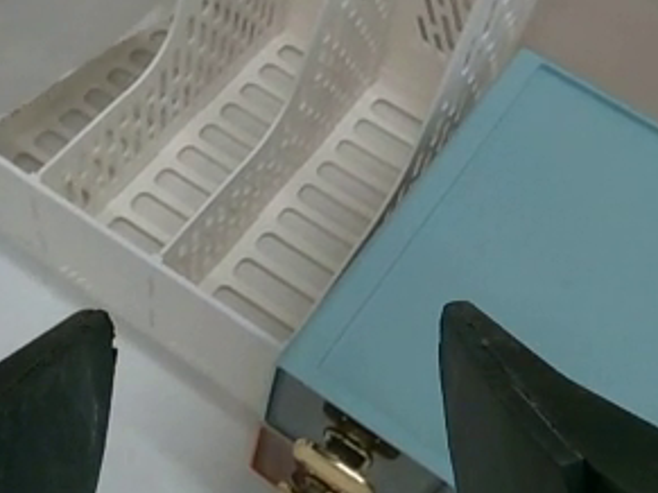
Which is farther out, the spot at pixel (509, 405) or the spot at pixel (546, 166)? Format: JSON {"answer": "spot at pixel (546, 166)"}
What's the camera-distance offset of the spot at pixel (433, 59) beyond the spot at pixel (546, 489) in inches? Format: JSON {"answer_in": 18.8}
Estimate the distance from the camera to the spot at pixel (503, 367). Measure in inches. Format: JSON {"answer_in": 4.5}
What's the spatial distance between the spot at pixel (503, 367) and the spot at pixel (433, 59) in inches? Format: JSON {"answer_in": 18.4}
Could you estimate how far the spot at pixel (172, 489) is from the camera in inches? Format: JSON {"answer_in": 18.7}
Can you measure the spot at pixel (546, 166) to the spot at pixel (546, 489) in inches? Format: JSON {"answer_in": 14.4}
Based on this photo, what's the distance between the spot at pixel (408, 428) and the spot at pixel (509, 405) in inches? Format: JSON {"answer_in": 10.4}
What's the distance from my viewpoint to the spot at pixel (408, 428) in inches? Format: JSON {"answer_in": 14.1}
